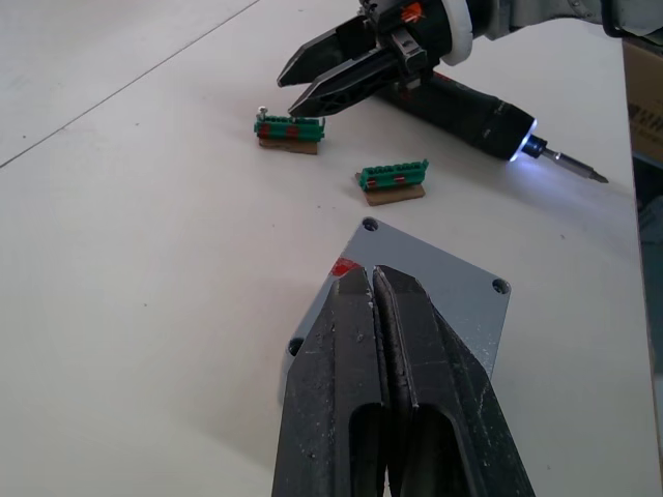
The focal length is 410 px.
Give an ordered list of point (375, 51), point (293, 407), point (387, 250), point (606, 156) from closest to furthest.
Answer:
point (293, 407) < point (387, 250) < point (375, 51) < point (606, 156)

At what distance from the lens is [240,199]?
254mm

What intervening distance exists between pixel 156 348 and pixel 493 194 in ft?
0.804

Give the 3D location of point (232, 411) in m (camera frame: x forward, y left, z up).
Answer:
(0.178, 0.044, -0.072)

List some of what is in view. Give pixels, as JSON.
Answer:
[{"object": "flat square grey plastic lid", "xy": [434, 300]}]

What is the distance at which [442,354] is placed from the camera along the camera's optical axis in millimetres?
65

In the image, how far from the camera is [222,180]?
0.261m

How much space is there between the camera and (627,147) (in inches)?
14.71

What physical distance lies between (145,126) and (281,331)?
17.7cm

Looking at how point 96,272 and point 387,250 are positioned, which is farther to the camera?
point 96,272

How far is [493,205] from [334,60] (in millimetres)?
154

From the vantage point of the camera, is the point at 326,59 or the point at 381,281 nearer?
the point at 381,281

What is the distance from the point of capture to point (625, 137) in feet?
1.263

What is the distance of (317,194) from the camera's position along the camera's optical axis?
0.268 metres

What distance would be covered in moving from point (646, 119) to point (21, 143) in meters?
1.479

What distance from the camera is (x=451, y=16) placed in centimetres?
23.5

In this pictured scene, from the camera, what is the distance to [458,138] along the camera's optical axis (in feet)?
1.095

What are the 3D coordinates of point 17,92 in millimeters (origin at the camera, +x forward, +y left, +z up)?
(277, 217, 106)
